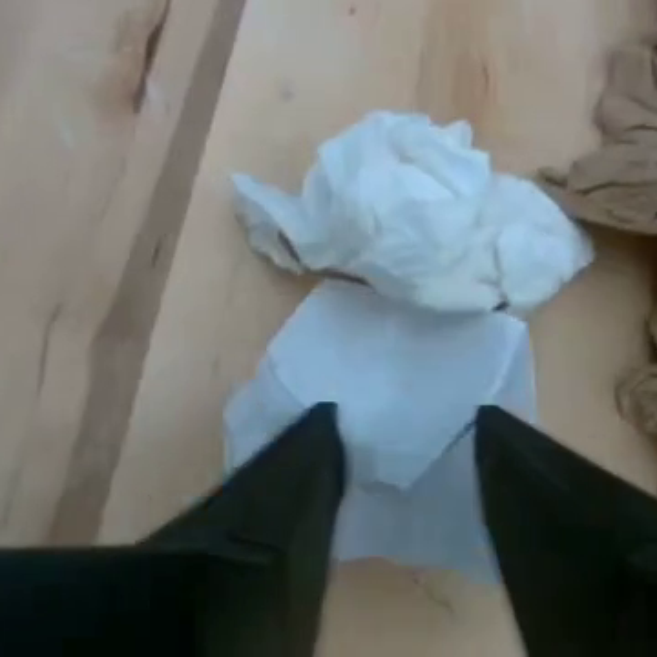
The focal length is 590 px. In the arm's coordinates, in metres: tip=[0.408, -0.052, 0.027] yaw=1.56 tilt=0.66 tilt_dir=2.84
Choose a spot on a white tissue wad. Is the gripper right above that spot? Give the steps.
White tissue wad: pixel (407, 208)
Where the gripper would land: (414, 438)
Offset right in the picture ≈ -0.003 m
Offset up in the picture ≈ 0.042 m
Picture right, in the arm's axes = (cos(yaw), sin(yaw)) = (cos(1.56), sin(1.56)) = (0.011, 1.000)
Picture up, in the arm's axes = (-sin(yaw), cos(yaw)) = (-1.000, 0.011)
Move = offset right · picture right + offset up · picture up = -0.003 · (0.011, 1.000) + 0.042 · (-1.000, 0.011) = (-0.042, -0.003) m
Goal = tip + move = (0.408, -0.052) + (-0.042, -0.003) = (0.366, -0.055) m
Distance to move = √((-0.042)² + (-0.003)²) = 0.042 m
Lined up (within 0.02 m)? 0.042 ≥ 0.02, so no
